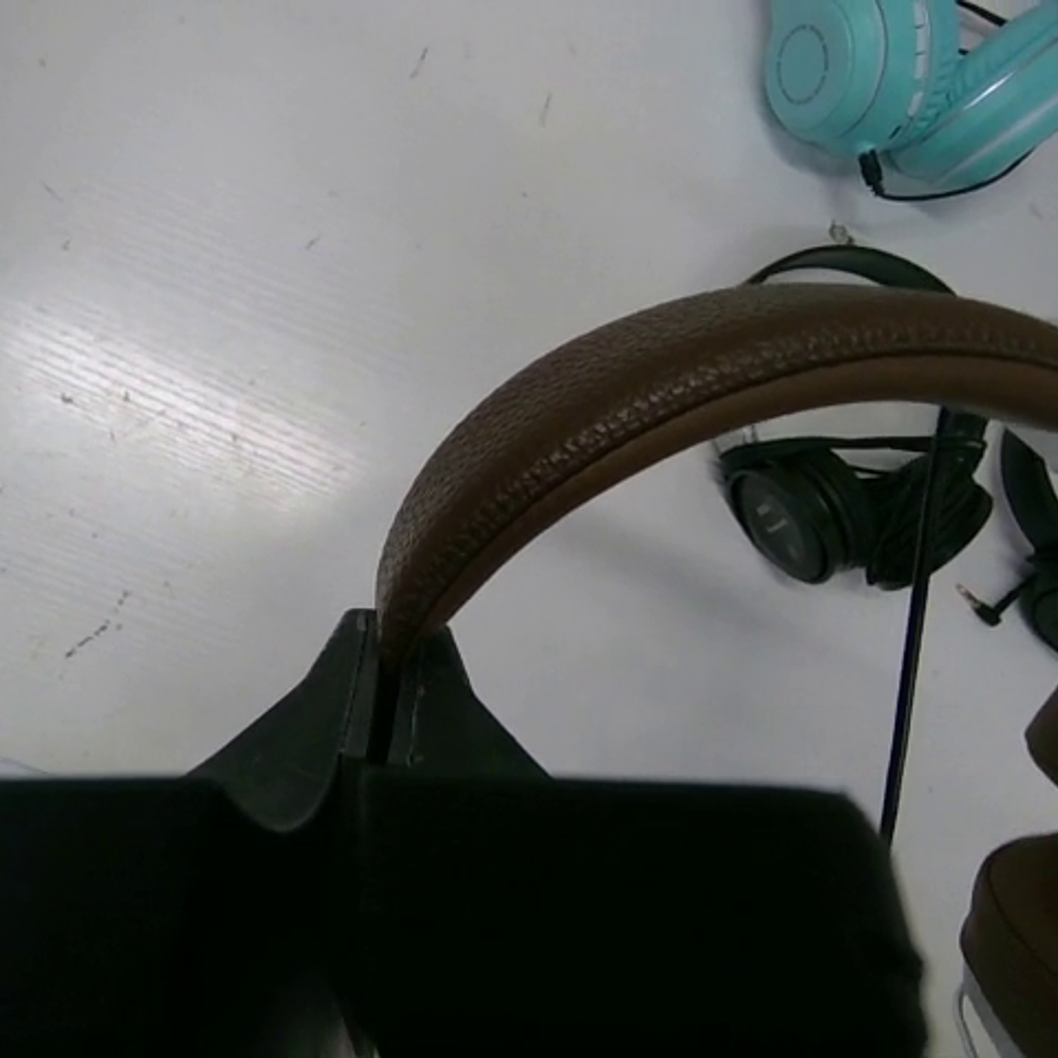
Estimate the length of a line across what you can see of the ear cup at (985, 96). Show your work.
Real span ≈ 5.1 cm
Endpoints: (959, 64), (1029, 149)
Span in the image = sqrt((1029 - 959)^2 + (149 - 64)^2) = 110 px
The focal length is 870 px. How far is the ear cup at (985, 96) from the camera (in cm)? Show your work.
Depth = focal length * real span / span in the image = 870 * 5.1 / 110 = 40.3 cm
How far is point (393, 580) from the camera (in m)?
0.12
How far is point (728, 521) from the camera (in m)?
0.44
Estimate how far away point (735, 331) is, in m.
0.11
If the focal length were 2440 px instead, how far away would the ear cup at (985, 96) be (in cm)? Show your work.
Depth = focal length * real span / span in the image = 2440 * 5.1 / 110 = 113.1 cm
